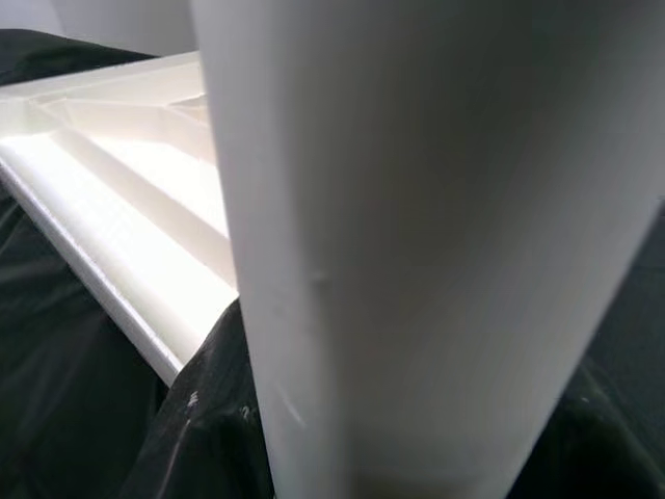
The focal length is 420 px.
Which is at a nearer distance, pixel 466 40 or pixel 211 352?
pixel 466 40

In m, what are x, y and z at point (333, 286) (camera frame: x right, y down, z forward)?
(0.000, 0.006, 0.060)

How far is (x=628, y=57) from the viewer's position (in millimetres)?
52

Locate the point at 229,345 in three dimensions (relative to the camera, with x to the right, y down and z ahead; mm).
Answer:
(-16, 16, 66)

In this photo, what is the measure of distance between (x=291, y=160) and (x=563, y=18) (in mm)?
36

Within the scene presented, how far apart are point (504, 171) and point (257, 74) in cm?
3.7

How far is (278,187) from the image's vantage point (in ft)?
0.201

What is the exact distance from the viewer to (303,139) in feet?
0.183

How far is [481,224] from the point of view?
5.4cm

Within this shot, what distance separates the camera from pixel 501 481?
62 millimetres

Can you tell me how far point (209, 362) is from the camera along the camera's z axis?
2.54 inches

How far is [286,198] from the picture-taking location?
0.061 m

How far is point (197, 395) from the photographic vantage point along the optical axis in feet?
0.197

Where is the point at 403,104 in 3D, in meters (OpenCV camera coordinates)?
(0.008, -0.016, 0.049)

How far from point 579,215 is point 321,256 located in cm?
4.1

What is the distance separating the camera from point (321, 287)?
60 mm

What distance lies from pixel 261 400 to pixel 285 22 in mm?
54
